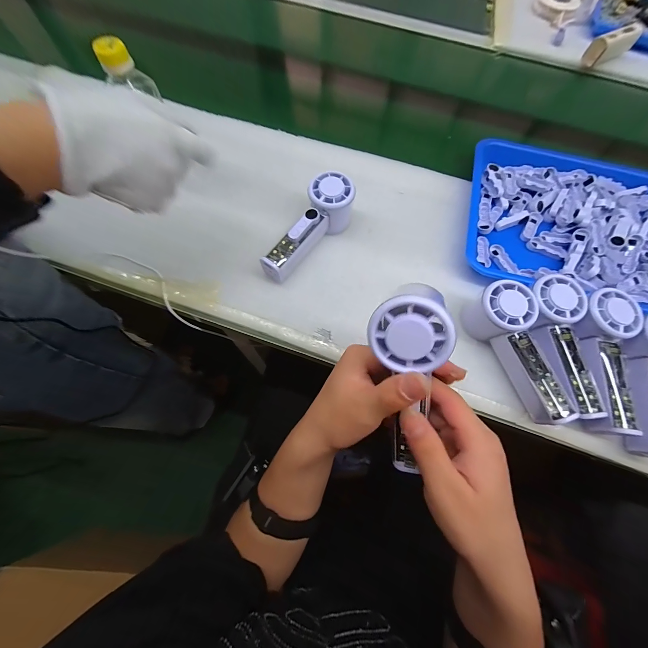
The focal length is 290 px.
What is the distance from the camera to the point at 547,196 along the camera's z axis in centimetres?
42.1

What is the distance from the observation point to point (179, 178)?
0.815 ft

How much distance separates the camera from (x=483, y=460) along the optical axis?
20.6 cm

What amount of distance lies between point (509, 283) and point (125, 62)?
0.473 m

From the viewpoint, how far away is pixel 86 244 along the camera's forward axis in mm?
324

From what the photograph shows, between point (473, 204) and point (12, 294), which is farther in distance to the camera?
point (473, 204)

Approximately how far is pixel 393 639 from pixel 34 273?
1.773 feet

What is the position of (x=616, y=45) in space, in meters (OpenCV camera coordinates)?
(0.565, -0.538, 0.550)

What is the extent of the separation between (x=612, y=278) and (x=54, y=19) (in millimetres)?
1518

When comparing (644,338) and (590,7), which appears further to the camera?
(590,7)

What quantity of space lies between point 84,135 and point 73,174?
0.028 metres

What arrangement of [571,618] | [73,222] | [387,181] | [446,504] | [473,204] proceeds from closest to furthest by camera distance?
[446,504]
[571,618]
[73,222]
[473,204]
[387,181]

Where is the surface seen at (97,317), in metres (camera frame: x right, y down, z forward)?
(-0.303, -0.009, 0.381)

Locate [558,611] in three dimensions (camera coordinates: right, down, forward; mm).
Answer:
(194, 237, 235)

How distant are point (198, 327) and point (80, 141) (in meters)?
0.230

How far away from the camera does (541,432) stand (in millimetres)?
310

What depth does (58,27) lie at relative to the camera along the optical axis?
856 millimetres

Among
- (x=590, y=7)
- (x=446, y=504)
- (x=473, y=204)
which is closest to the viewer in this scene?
(x=446, y=504)

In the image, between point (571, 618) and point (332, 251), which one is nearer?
point (571, 618)

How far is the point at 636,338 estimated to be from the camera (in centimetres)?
30.6

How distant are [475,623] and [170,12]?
2120 millimetres

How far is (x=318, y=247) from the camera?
0.376 meters

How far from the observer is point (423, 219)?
404mm
